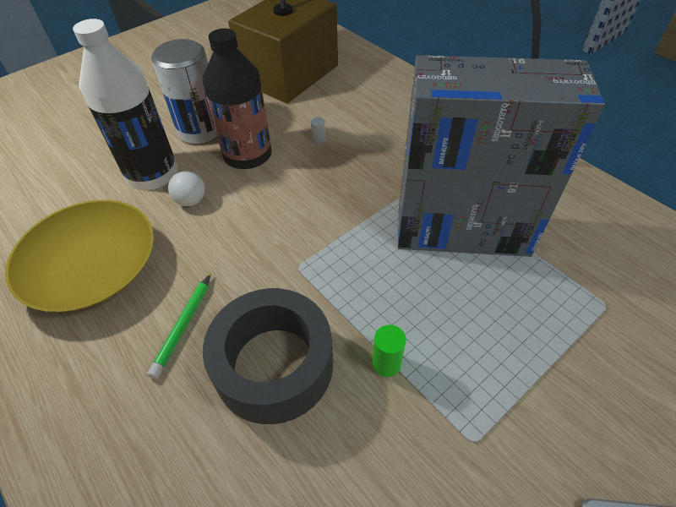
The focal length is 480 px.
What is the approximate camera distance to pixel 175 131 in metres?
0.696

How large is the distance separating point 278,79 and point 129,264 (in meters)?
0.344

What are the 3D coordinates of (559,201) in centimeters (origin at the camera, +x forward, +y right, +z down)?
(59.6, 27.3, -6.4)

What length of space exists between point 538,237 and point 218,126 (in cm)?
39.7

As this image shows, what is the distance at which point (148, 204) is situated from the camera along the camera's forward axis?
1.993 ft

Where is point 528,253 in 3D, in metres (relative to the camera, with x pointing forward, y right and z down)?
(0.535, 0.211, 0.000)

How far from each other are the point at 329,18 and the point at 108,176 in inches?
15.33

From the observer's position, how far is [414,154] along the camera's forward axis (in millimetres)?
441

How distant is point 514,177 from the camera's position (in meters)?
0.452

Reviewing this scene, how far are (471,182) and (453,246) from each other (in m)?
0.097

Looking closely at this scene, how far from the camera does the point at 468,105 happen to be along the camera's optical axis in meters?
0.396

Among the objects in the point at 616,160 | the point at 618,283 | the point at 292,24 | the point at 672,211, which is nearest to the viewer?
the point at 618,283

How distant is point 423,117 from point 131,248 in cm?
36.0

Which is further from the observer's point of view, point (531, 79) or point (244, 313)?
point (244, 313)

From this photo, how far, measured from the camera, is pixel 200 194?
23.07 inches

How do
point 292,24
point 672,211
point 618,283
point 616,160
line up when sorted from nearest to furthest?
point 618,283, point 672,211, point 292,24, point 616,160

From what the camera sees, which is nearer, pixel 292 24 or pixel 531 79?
pixel 531 79

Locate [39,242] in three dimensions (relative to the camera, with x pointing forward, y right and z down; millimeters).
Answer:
(546, -338, -12)

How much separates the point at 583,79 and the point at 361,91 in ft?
1.302

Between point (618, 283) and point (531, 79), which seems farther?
point (618, 283)

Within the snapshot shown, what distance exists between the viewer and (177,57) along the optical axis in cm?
58.9

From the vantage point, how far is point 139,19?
2314 mm

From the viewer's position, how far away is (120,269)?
54.0 centimetres
